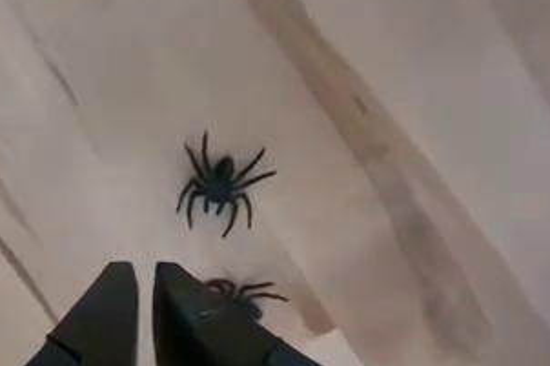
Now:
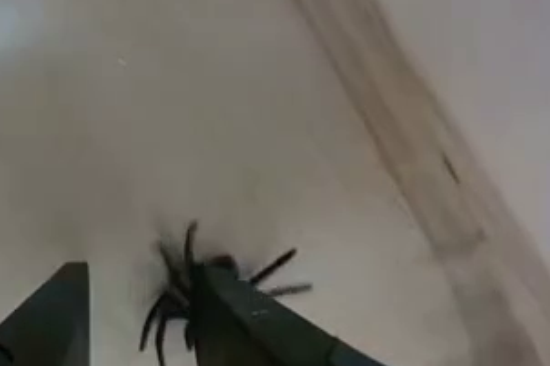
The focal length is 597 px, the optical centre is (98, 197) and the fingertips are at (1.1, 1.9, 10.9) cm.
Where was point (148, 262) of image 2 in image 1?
[180, 156]
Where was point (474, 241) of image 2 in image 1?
[382, 152]
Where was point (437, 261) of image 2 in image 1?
[359, 164]
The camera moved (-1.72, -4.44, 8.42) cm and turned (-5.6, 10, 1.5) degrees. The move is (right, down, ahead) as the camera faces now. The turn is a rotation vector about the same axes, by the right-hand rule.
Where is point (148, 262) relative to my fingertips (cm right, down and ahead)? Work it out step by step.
Same point in image 1: (180, 156)
Lens distortion: small
Corrected for the turn = (180, 156) rotated by (5.6, -10, -1.5) degrees = (74, 96)
Parallax in y = 96 - 262 = -166 px
Pixels from centre = 96 - 197 = -101 px
Depth = (focal length * move down - pixels from centre * move ahead) / parallax = (597 * (-4.44) - (-101) * 8.42) / (-166) = (-2650.68 - (-850.42)) / (-166) = -1800.26 / (-166) = 10.8 cm
Right of the camera = (x - centre x) * depth / focal length = (148 - 98) * 10.8 / 597 = 0.9 cm
Down from the camera = (y - centre y) * depth / focal length = (262 - 197) * 10.8 / 597 = 1.2 cm
From the fingertips = (right, down, depth) - fingertips = (0.9, 1.2, 10.8) - (1.1, 1.9, 10.9) = (-0.2, -0.7, -0.1) cm
Between the fingers? yes
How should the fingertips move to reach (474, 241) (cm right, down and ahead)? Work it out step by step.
Same point in image 1: (382, 152)
Lens distortion: small
Corrected for the turn = (382, 152) rotated by (5.6, -10, -1.5) degrees = (264, 92)
Parallax in x = 264 - 474 = -210 px
Pixels from centre = 264 - 98 = 166 px
Depth = (focal length * move right - pixels from centre * move ahead) / parallax = (597 * (-1.72) - 166 * 8.42) / (-210) = (-1026.84 - 1397.72) / (-210) = -2424.56 / (-210) = 11.5 cm
Right of the camera = (x - centre x) * depth / focal length = (474 - 98) * 11.5 / 597 = 7.2 cm
Down from the camera = (y - centre y) * depth / focal length = (241 - 197) * 11.5 / 597 = 0.8 cm
From the fingertips = (right, down, depth) - fingertips = (7.2, 0.8, 11.5) - (1.1, 1.9, 10.9) = (6.1, -1.1, 0.6) cm
Between the fingers? no
